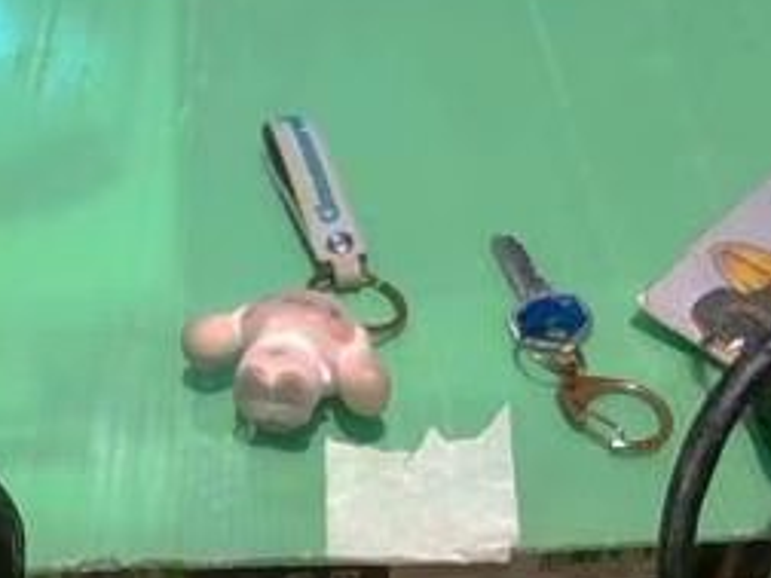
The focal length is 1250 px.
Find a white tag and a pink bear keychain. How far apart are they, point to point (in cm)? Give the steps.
White tag: at (298, 154), depth: about 37.6 cm
Pink bear keychain: at (292, 347), depth: about 29.9 cm
Offset across the image: about 6.2 cm
Depth offset = 37.6 - 29.9 = 7.7 cm
Total distance = sqrt(offset across the image^2 + depth offset^2) = sqrt(6.2^2 + 7.7^2) = 9.9 cm
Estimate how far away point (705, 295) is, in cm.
33.2
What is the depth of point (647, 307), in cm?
33.1
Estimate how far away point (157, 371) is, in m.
0.33
